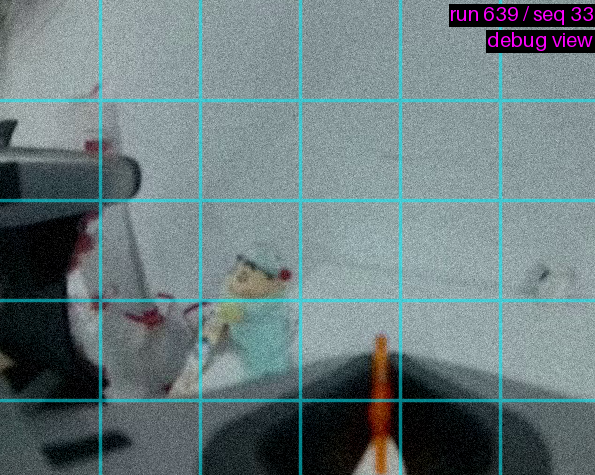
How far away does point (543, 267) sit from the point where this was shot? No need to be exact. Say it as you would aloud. four hundred ninety-four millimetres
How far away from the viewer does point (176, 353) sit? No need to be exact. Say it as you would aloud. one thousand one hundred fourteen millimetres
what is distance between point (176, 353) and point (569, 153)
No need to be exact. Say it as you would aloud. one thousand four hundred twenty-four millimetres
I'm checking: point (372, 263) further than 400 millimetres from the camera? yes
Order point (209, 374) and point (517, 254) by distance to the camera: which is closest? point (209, 374)
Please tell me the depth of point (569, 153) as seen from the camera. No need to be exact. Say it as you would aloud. four hundred five millimetres
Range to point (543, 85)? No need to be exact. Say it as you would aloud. three hundred ninety-six millimetres
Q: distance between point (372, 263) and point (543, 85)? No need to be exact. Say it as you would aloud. six hundred eleven millimetres
